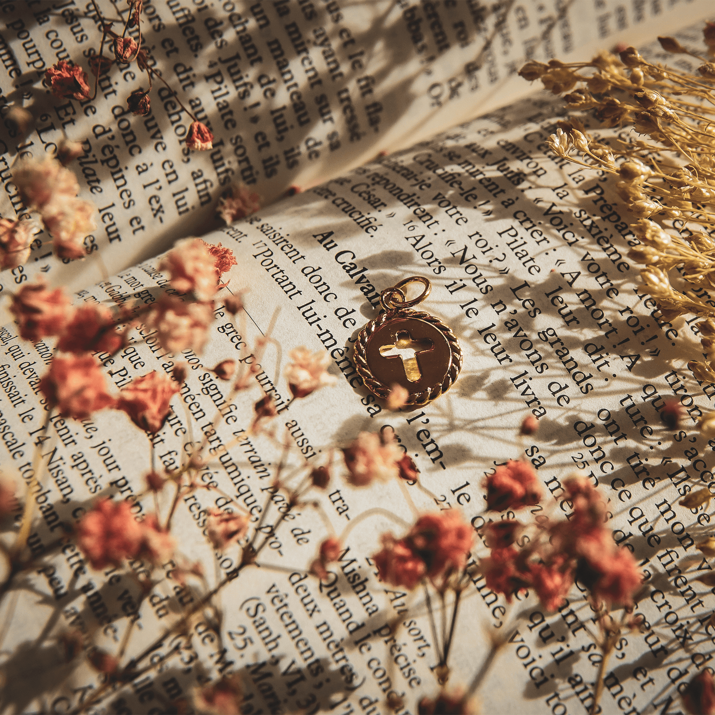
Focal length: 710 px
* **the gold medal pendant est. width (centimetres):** 1.2
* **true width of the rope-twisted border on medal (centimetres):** 1.3
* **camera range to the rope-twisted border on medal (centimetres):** 8.3
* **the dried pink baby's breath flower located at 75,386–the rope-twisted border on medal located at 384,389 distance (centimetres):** 3.4
